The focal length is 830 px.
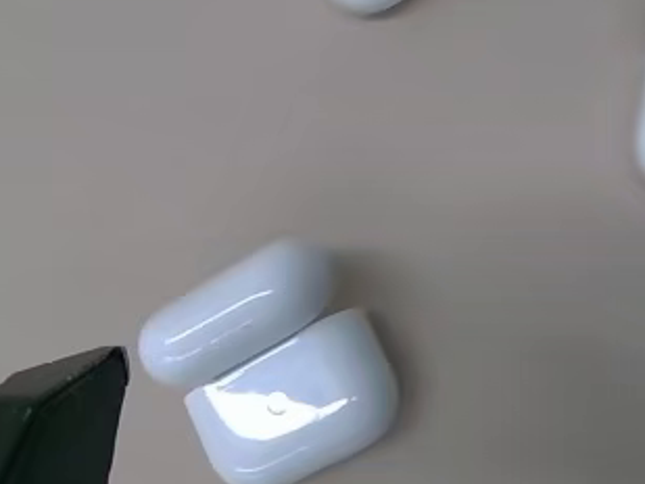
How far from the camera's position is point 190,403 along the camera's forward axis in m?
0.19

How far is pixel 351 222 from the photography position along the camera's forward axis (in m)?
0.19

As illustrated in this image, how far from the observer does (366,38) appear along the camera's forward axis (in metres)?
0.20

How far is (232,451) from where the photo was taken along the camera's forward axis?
0.18m

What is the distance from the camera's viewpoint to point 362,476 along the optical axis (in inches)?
6.95

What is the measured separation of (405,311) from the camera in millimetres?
183

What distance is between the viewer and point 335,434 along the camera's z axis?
17.4cm

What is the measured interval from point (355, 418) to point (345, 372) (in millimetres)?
10

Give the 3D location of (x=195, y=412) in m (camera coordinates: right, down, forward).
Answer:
(-0.029, 0.039, 0.185)

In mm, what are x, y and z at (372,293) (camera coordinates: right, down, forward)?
(11, 12, 188)

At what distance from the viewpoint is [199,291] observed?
0.602 ft

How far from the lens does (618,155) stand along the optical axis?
176mm

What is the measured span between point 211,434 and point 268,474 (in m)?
0.02

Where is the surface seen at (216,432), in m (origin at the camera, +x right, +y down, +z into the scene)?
(-0.024, 0.043, 0.181)
